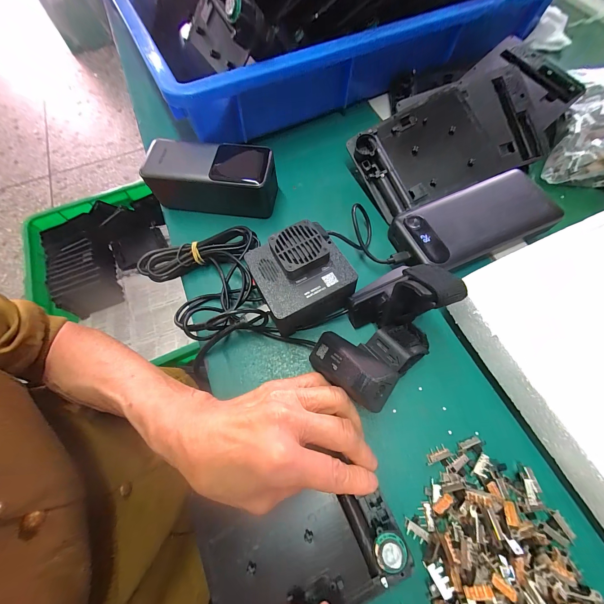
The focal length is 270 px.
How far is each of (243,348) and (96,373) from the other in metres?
0.126

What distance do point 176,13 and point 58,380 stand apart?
20.35 inches

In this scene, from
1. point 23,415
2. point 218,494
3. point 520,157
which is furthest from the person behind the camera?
point 520,157

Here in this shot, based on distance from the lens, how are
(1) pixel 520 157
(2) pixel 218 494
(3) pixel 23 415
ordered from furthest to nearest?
(1) pixel 520 157 → (3) pixel 23 415 → (2) pixel 218 494

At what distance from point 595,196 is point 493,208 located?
149mm

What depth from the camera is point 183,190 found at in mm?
280

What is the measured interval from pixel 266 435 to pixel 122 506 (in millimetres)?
216

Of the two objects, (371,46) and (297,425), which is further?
(371,46)

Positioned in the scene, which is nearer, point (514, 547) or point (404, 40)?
point (514, 547)

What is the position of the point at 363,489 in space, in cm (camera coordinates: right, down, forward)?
(4.1, 12.4, 18.1)

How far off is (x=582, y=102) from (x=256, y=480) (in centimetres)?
50.0

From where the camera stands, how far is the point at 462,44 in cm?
34.7

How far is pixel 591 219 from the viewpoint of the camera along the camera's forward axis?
0.249 meters

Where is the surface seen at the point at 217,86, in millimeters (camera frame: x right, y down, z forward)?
(-80, -203, 257)

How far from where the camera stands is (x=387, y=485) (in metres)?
0.205

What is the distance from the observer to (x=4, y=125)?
168.7cm

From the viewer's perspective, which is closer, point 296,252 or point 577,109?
point 296,252

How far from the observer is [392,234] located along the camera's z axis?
27.8 cm

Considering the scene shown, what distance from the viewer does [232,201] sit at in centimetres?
28.2

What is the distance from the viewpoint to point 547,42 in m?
0.414

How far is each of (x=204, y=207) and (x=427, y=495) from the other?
331mm

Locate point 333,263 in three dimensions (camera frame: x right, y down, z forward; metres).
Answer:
(0.026, -0.032, 0.226)

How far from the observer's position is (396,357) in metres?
0.211
